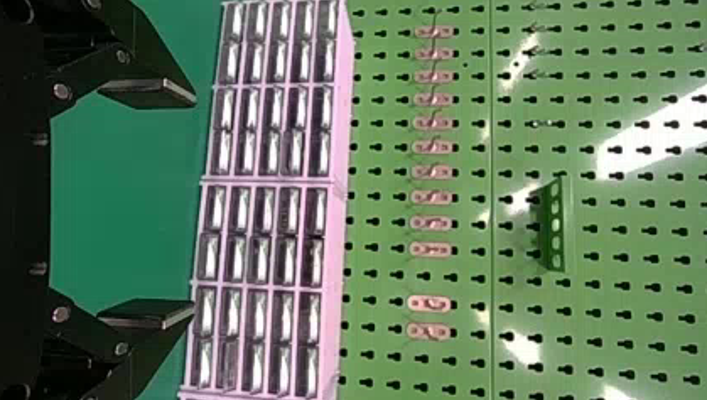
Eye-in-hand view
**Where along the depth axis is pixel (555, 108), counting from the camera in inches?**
27.2

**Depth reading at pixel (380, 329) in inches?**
26.4

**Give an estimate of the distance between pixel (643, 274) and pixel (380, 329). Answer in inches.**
18.6

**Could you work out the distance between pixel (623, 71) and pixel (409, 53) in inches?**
16.1

